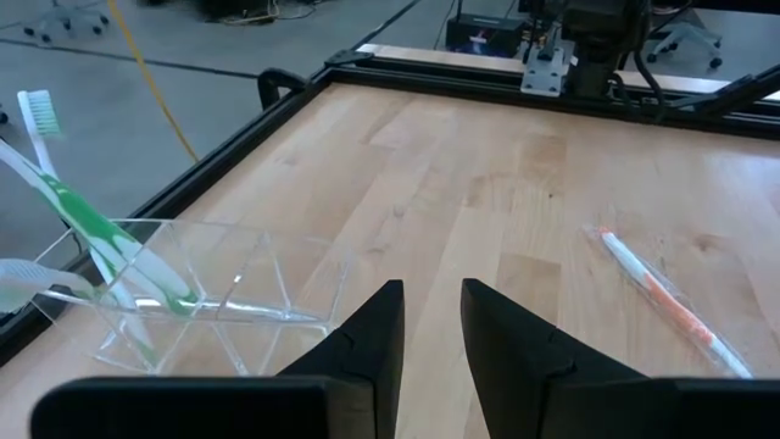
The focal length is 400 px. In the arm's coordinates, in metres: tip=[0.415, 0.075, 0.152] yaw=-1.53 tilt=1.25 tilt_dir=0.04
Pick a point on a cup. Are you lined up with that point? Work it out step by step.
Cup: pixel (183, 304)
Where the gripper would land, going straight down: below the picture
Gap right in the picture ≈ -0.167 m
Gap up in the picture ≈ 0.117 m
Picture right, in the arm's axes = (cos(yaw), sin(yaw)) = (cos(-1.53), sin(-1.53)) = (0.041, -0.999)
Picture up, in the arm's axes = (-sin(yaw), cos(yaw)) = (0.999, 0.041)
Move = gap right × picture right + gap up × picture up = -0.167 × (0.041, -0.999) + 0.117 × (0.999, 0.041) = (0.110, 0.172) m
Goal = tip + move = (0.415, 0.075) + (0.110, 0.172) = (0.525, 0.247) m
Length of the move = √(0.110² + 0.172²) = 0.204 m
Lined up (within 0.02 m)? 0.204 ≥ 0.02, so no
